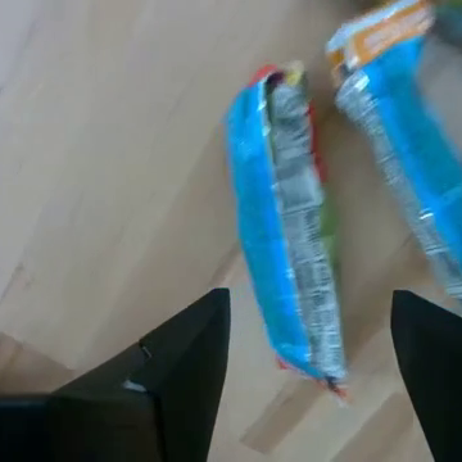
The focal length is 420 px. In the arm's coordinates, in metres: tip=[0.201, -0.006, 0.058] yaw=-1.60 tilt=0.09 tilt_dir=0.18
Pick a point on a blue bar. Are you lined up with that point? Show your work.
Blue bar: pixel (289, 231)
Spot straight below the gripper: (303, 258)
Gap right in the image ≈ -0.005 m
Gap up in the image ≈ 0.010 m
Image right, in the arm's axes = (cos(yaw), sin(yaw)) = (cos(-1.60), sin(-1.60)) = (-0.029, -1.000)
Image up, in the arm's axes = (-sin(yaw), cos(yaw)) = (1.000, -0.029)
Move = gap right × image right + gap up × image up = -0.005 × (-0.029, -1.000) + 0.010 × (1.000, -0.029) = (0.010, 0.005) m
Target = tip + move = (0.201, -0.006) + (0.010, 0.005) = (0.211, -0.001) m
Length of the move = √(0.010² + 0.005²) = 0.011 m
Lined up (within 0.02 m)? 0.011 < 0.02, so yes
